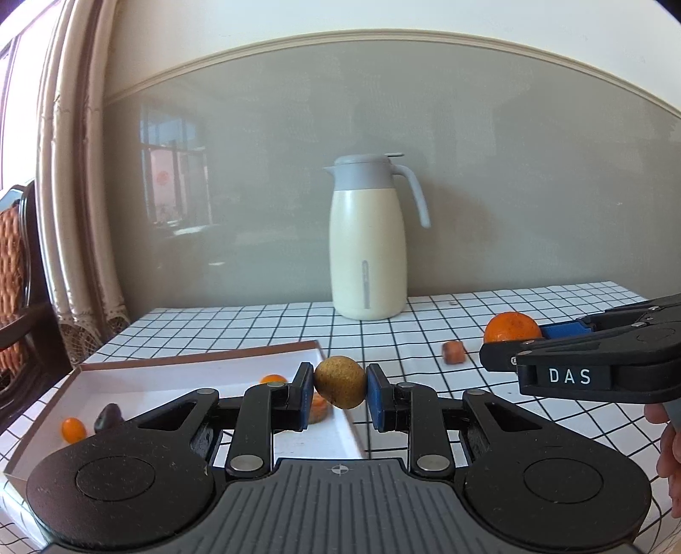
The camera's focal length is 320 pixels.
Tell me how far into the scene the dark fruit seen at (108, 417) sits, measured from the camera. 252 millimetres
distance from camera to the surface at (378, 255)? 500 millimetres
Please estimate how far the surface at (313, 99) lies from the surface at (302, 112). 36 millimetres
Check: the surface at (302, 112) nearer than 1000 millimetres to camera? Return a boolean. true
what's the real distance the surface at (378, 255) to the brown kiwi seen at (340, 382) 384 millimetres
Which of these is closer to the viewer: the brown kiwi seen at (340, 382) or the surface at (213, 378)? the brown kiwi seen at (340, 382)
